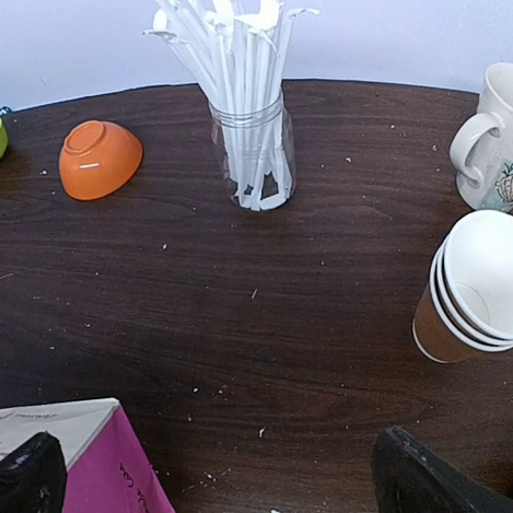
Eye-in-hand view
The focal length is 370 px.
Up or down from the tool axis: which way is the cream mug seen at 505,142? up
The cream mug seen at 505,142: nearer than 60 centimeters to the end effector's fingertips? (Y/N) Y
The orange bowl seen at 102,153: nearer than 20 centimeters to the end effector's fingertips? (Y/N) N
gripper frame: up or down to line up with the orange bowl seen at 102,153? up
